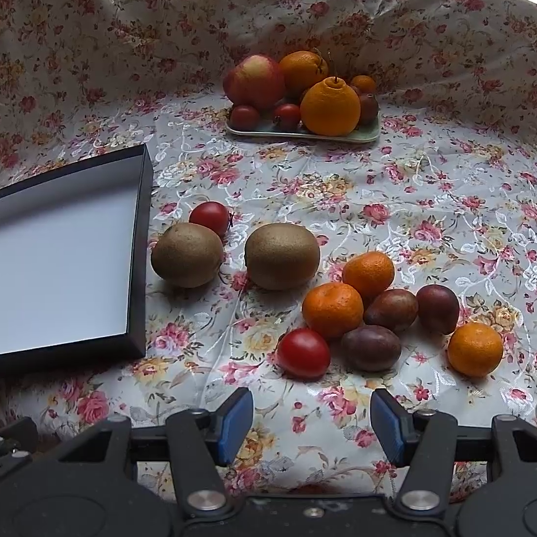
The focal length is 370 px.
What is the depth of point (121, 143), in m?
0.378
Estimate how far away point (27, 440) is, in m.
0.121
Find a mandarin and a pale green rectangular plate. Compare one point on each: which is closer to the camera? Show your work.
Mandarin: pixel (331, 309), depth: about 24.8 cm
Pale green rectangular plate: pixel (369, 132), depth: about 39.8 cm
Compare the depths: 24.8 < 39.8
Closer: mandarin
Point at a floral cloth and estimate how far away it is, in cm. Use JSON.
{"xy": [513, 182], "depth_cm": 38.0}
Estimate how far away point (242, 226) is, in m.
0.316
